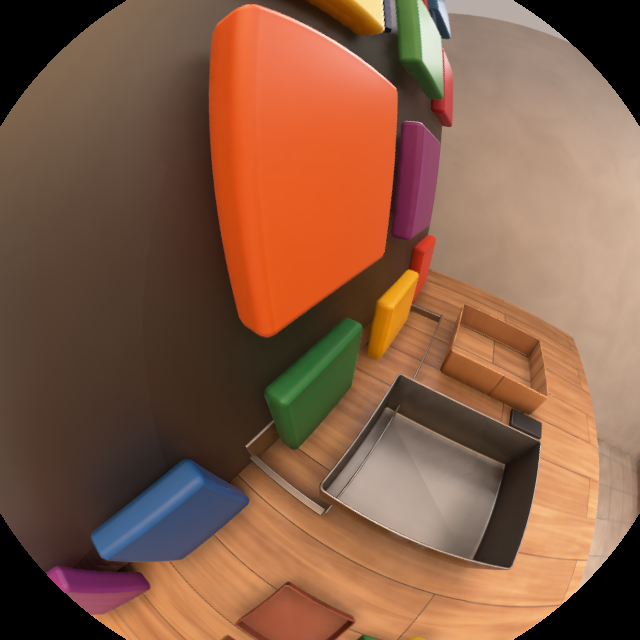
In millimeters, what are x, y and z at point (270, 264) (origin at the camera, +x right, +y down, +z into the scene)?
(-34, -39, 151)

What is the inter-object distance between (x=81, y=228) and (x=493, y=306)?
3.989ft

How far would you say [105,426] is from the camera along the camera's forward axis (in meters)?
0.12

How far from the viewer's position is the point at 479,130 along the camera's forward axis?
75.9 cm

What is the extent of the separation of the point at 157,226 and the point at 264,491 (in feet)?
1.47

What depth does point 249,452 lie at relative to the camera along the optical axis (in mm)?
352

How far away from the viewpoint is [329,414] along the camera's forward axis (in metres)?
0.48

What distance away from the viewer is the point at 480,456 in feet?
1.16

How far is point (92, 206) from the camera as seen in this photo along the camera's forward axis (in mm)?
76

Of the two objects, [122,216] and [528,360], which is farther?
[528,360]

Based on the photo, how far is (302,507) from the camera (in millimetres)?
313

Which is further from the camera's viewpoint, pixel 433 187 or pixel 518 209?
pixel 518 209

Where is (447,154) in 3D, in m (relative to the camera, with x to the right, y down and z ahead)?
(0.804, -1.043, 0.988)

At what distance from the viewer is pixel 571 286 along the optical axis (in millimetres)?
800

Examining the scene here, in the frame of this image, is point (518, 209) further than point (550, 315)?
No

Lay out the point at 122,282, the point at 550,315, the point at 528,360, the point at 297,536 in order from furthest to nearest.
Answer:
1. the point at 550,315
2. the point at 528,360
3. the point at 297,536
4. the point at 122,282

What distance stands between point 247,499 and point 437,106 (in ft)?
3.54

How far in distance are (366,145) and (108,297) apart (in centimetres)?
26.2

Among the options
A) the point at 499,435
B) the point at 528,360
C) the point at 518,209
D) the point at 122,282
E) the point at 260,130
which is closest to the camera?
the point at 260,130

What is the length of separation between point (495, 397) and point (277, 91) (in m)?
0.73

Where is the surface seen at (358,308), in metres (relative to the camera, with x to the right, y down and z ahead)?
(0.087, -0.026, 0.504)

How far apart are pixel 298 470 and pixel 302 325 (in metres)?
0.29

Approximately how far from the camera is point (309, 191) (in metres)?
0.15
